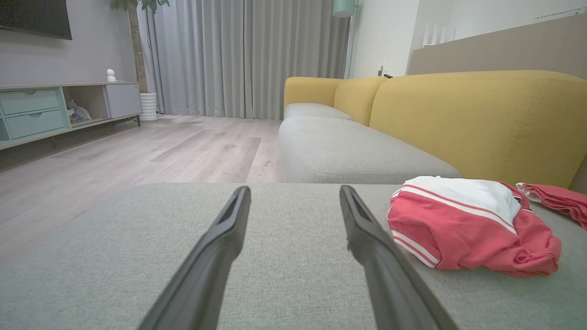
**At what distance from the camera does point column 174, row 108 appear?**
138.5 in.

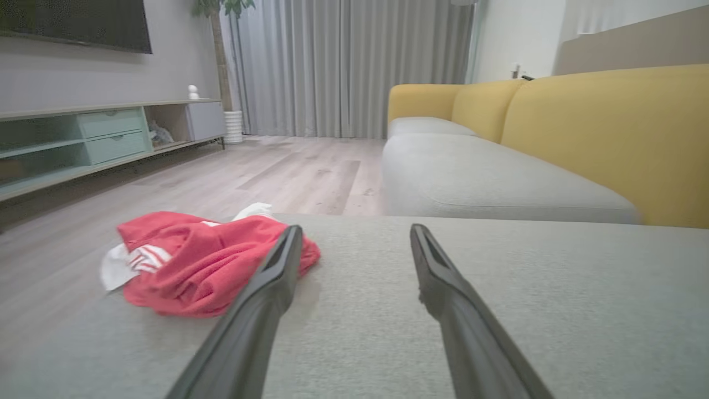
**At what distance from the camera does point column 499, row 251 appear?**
13.4 in.

